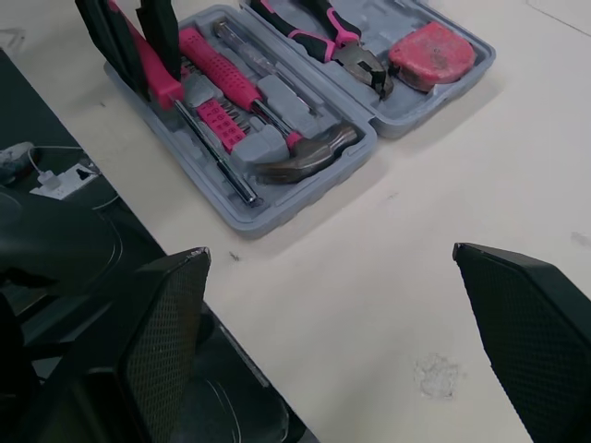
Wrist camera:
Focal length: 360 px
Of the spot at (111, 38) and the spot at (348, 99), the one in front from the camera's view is the spot at (111, 38).
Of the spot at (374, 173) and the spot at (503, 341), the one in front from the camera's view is the spot at (503, 341).
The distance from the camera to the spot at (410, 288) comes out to 22 cm.
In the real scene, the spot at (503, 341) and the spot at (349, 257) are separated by 15 cm, point to point.
